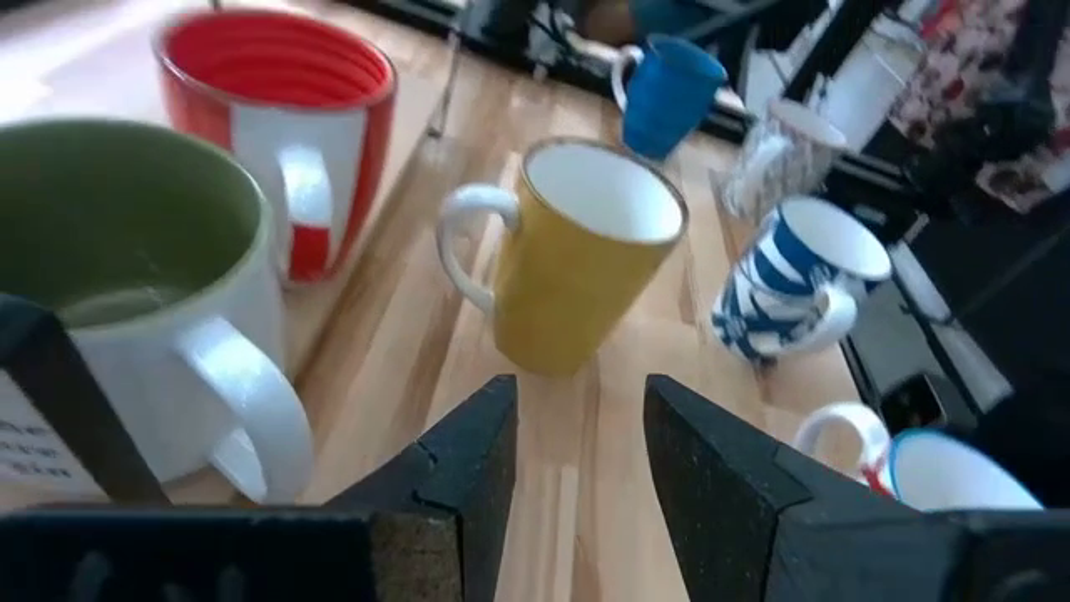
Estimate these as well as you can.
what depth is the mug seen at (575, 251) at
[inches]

The mug seen at (575, 251) lies at roughly 10.3 inches from the camera.

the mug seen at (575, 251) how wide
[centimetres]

The mug seen at (575, 251) has a width of 10.3 centimetres.

